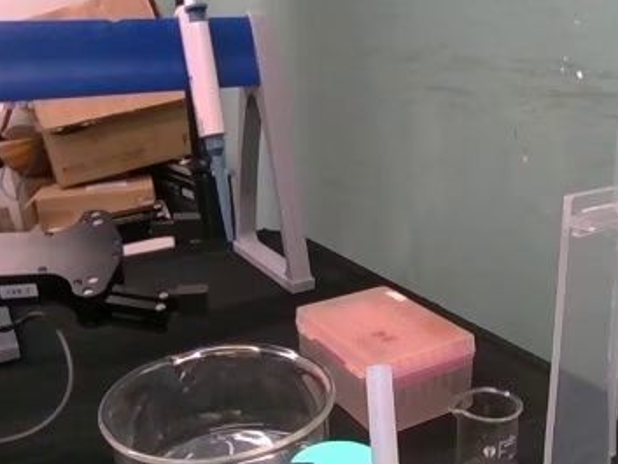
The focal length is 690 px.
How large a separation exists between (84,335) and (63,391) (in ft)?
0.337

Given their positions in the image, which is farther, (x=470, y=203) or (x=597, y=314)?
(x=470, y=203)

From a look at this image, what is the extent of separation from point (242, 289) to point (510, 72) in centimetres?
46.0

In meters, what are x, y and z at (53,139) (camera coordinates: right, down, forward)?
(-0.670, -0.244, 1.869)

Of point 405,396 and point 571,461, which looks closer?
point 571,461

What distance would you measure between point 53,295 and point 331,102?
0.988 m

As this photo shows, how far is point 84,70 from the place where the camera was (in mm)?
630

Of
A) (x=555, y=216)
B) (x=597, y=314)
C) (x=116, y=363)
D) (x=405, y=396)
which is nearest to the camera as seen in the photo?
(x=597, y=314)

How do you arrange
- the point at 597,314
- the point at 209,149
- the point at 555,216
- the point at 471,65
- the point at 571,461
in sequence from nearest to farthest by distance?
1. the point at 597,314
2. the point at 571,461
3. the point at 209,149
4. the point at 555,216
5. the point at 471,65

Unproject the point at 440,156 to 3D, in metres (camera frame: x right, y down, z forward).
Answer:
(0.205, -0.117, 1.066)

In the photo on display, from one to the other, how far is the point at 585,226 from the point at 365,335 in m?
0.225

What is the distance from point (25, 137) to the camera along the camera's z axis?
2.242 m

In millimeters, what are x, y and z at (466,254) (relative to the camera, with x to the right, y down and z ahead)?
(243, 35, 1049)

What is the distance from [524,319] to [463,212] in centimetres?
18.8

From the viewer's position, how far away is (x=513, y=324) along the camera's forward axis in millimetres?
978

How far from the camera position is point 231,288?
73.8 cm

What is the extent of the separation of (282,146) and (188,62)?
12.5 centimetres

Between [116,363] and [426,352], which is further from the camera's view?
[116,363]

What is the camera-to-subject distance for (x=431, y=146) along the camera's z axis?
1.080 meters

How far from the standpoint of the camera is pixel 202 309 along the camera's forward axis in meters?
0.424

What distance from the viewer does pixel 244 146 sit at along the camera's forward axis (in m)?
0.781

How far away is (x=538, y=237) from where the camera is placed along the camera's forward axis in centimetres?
90.3

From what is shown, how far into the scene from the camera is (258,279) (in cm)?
75.7
